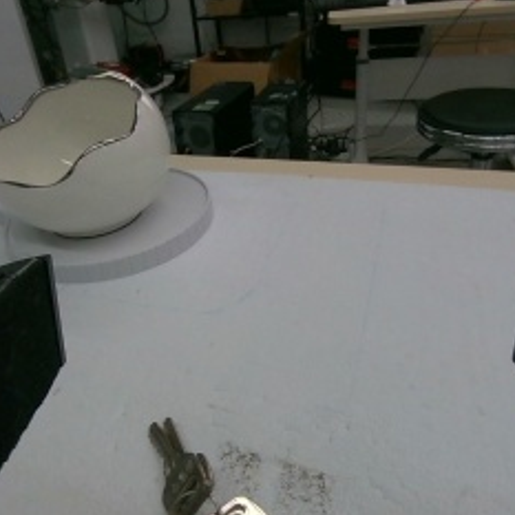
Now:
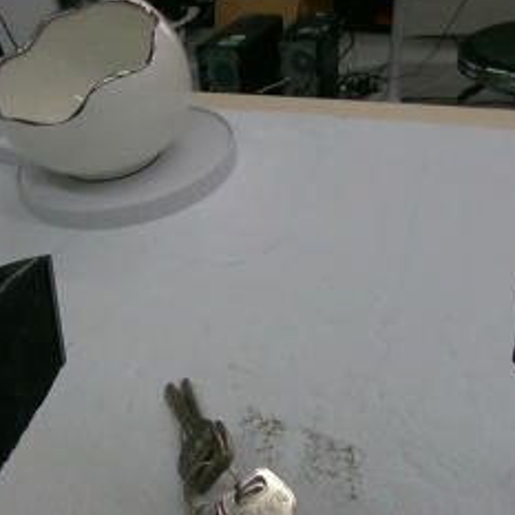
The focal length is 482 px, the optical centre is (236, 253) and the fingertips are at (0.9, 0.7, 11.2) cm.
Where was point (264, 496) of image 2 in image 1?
out of view
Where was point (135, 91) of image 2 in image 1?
[120, 157]
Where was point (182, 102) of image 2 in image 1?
[162, 166]
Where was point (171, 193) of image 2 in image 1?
[152, 248]
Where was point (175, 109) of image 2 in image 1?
[156, 172]
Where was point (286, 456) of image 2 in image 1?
[262, 485]
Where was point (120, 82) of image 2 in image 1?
[106, 149]
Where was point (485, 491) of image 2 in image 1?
[442, 508]
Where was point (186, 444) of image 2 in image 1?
[170, 478]
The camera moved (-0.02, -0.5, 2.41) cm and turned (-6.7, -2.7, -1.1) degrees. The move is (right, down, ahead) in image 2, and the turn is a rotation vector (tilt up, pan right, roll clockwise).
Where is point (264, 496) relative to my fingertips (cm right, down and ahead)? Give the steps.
In image 1: out of view, so can't triangulate
Depth ≈ 16.8 cm
Right of the camera = (x - centre x) * depth / focal length = (264 - 236) * 16.8 / 482 = 1.0 cm
Down from the camera = (y - centre y) * depth / focal length = (496 - 253) * 16.8 / 482 = 8.5 cm
Offset = (right, down, depth) - fingertips = (1.0, 8.5, 16.8) - (0.9, 0.7, 11.2) = (0.1, 7.8, 5.6) cm
Between the fingers? no
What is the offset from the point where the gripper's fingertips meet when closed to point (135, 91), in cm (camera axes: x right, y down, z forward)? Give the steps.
In image 1: (120, 157)
Lens distortion: small
Without the rotation = (120, 157) rotated by (6.7, 2.7, 1.1) degrees = (143, 96)
Disparity in x = 143 - 135 = 8 px, too small to triangulate
Depth ≈ 28.4 cm
Right of the camera = (x - centre x) * depth / focal length = (135 - 236) * 28.4 / 482 = -6.0 cm
Down from the camera = (y - centre y) * depth / focal length = (91 - 253) * 28.4 / 482 = -9.5 cm
Offset = (right, down, depth) - fingertips = (-6.0, -9.5, 28.4) - (0.9, 0.7, 11.2) = (-6.9, -10.2, 17.2) cm
Between the fingers? no
